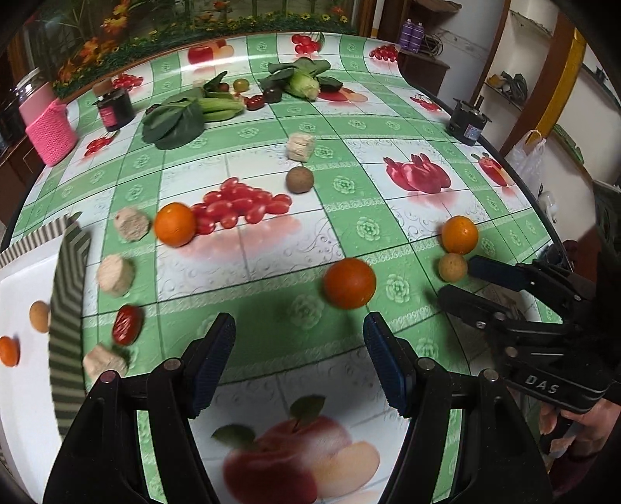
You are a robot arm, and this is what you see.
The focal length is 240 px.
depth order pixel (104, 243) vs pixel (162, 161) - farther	pixel (162, 161)
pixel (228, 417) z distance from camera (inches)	4.3
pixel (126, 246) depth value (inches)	6.2
